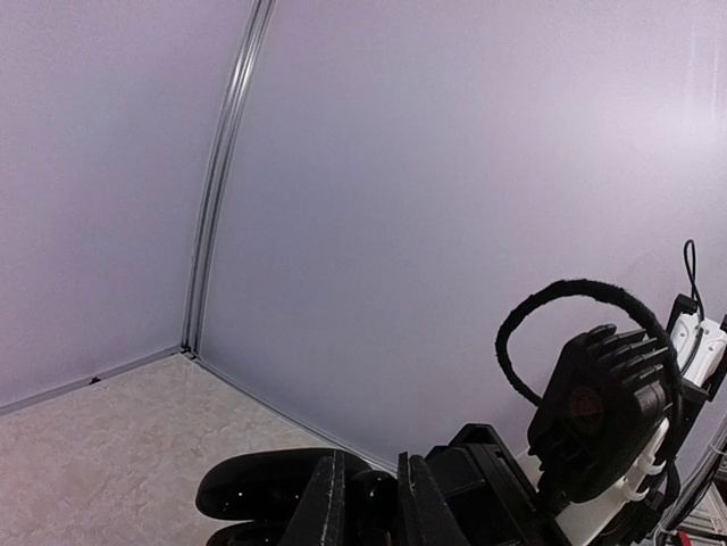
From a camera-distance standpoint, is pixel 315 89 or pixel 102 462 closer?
pixel 102 462

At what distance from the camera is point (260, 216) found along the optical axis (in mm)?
725

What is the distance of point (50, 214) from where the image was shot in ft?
1.50

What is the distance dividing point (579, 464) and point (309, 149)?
65.3 cm

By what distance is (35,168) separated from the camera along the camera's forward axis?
411mm

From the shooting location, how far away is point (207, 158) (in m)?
0.72

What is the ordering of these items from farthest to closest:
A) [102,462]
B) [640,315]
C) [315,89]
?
[315,89] > [102,462] > [640,315]

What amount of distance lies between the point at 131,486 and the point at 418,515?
519 millimetres

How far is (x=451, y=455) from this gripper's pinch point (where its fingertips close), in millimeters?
57

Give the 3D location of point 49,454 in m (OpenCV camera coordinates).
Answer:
(-0.429, 0.245, 0.388)

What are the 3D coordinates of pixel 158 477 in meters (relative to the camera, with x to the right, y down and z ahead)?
(-0.277, 0.273, 0.443)

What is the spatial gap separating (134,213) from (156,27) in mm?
313

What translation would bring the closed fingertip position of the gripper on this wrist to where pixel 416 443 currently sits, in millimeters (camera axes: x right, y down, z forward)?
(89, 243, 559)

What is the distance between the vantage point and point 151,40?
1.638ft

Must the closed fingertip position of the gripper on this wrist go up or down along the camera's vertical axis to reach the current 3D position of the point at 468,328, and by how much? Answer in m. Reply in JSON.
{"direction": "down", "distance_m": 0.032}

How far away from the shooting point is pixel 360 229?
648mm

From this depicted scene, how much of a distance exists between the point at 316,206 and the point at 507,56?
1.304 ft

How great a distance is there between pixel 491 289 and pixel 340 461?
527mm

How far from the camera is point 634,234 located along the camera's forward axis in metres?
0.48

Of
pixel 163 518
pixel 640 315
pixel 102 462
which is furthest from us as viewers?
pixel 102 462

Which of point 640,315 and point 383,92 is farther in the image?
point 383,92

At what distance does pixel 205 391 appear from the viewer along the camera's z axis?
26.17 inches

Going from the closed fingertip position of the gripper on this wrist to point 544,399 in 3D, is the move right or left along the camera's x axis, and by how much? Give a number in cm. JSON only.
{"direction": "right", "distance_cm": 5.4}

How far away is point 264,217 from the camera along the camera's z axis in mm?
723

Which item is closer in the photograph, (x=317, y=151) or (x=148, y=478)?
(x=148, y=478)

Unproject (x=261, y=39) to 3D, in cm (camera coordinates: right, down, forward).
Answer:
(-20.2, -46.0, 68.1)

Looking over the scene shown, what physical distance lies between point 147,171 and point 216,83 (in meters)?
0.21
